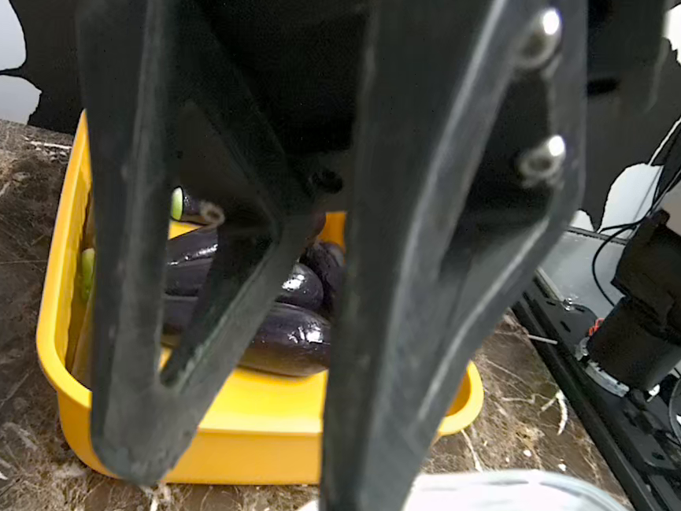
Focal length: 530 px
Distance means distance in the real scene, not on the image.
Distance (the point at (600, 420), the point at (341, 342)): 46.2 centimetres
Distance (the point at (264, 214), the point at (211, 131)): 2.3 centimetres
Distance (the point at (20, 98), the point at (657, 20)): 68.0 centimetres
closer to camera (the point at (264, 214) vs the point at (20, 98)): the point at (264, 214)
the point at (600, 420) observed depth: 45.8 centimetres
camera range to the point at (341, 342): 6.6 centimetres
